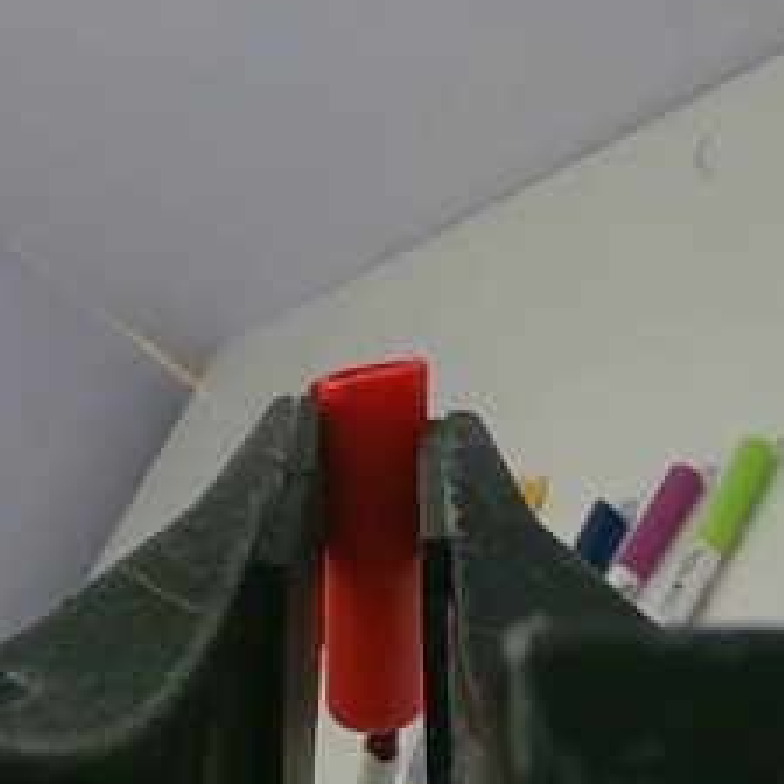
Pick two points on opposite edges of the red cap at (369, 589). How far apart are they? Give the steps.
Actual size ≈ 4.0 cm
Edges: (369, 365), (369, 729)
Apparent size = 729 - 365 = 364 px
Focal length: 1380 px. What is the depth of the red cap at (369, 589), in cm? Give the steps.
Distance = focal length × actual size / apparent size = 1380 × 4.0 / 364 = 15.2 cm
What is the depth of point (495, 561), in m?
0.10
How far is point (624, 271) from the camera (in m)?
0.63
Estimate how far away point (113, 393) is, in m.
1.02
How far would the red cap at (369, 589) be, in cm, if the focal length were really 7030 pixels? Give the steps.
Distance = focal length × actual size / apparent size = 7030 × 4.0 / 364 = 77.3 cm
